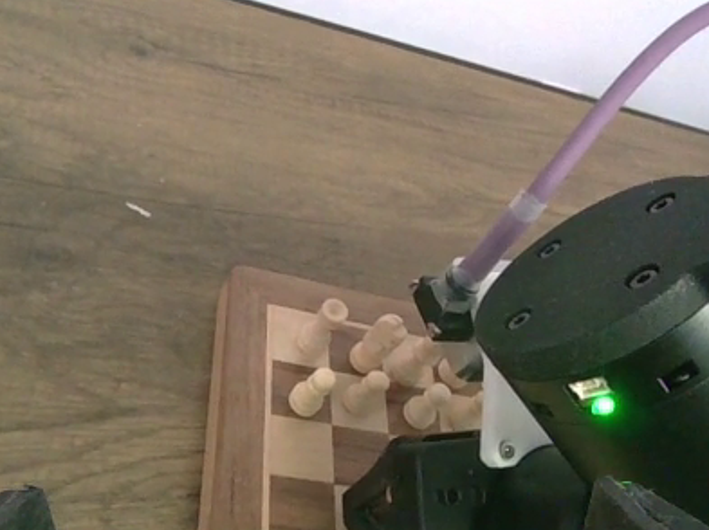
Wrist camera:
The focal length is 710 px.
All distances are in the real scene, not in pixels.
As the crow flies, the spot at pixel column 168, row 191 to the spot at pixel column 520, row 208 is 25.0 centimetres.
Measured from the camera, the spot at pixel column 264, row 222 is 43.4 centimetres away.
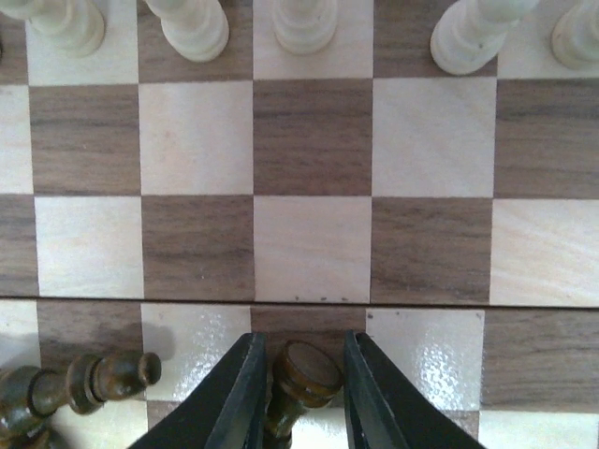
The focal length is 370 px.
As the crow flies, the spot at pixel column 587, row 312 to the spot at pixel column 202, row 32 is 11.8 centimetres.
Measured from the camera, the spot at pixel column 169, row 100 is 9.5 centimetres away.
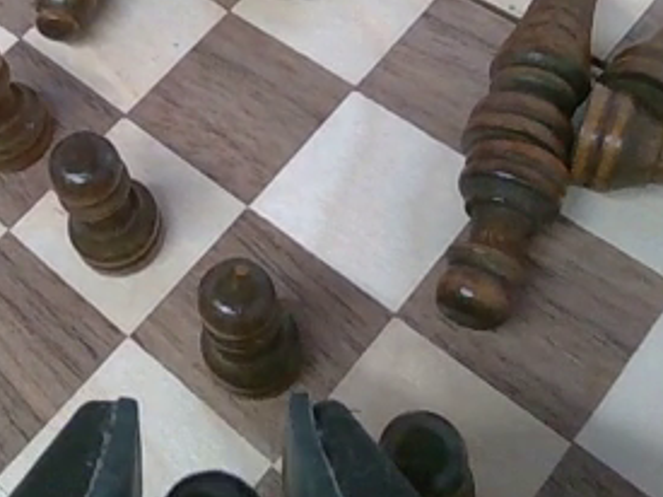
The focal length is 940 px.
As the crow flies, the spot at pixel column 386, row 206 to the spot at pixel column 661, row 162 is 4.2 centimetres.
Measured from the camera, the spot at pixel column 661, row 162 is 14.8 centimetres away.
